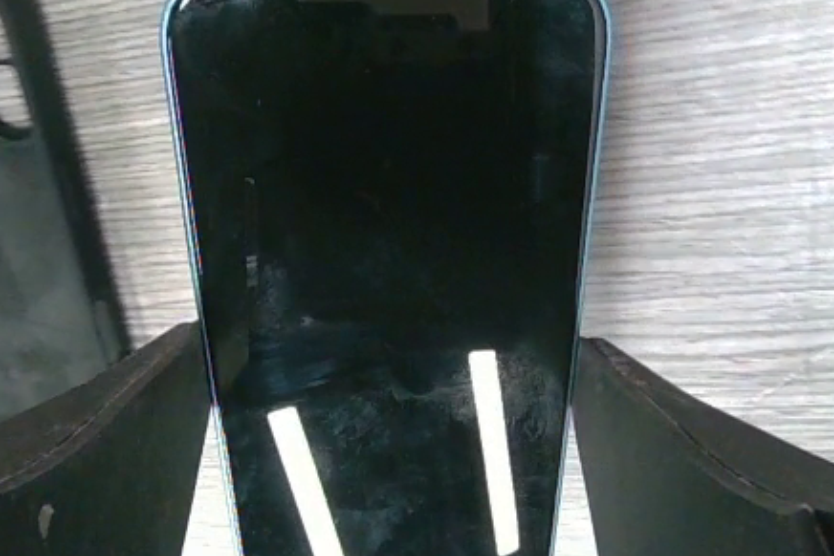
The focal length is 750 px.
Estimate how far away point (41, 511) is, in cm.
7.8
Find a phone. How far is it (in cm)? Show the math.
Location: (387, 245)
Edges: (196, 294), (584, 294)
Apparent size = 584 − 196 = 388 px
Actual size ≈ 7.0 cm
Depth = focal length × actual size / apparent size = 750 × 7.0 / 388 = 13.5 cm
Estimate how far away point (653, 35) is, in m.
0.152
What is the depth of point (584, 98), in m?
0.120
